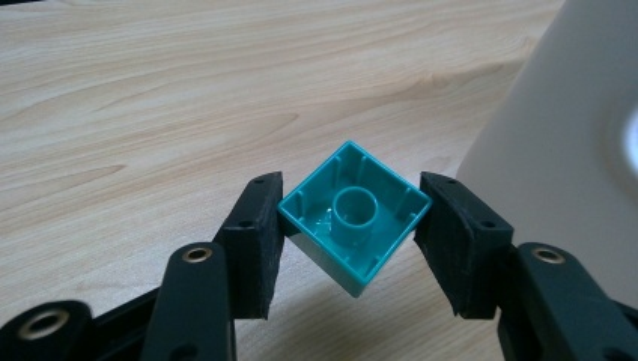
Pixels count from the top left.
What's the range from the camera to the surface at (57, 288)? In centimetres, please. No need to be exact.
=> Its depth is about 13cm.
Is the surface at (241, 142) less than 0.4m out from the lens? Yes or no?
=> Yes.
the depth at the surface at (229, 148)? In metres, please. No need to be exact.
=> It's roughly 0.18m from the lens.
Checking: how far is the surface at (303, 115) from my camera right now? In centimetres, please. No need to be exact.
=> It's 20cm away.
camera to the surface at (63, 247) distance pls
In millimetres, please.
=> 143mm from the camera.
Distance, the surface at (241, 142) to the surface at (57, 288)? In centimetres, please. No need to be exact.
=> roughly 10cm
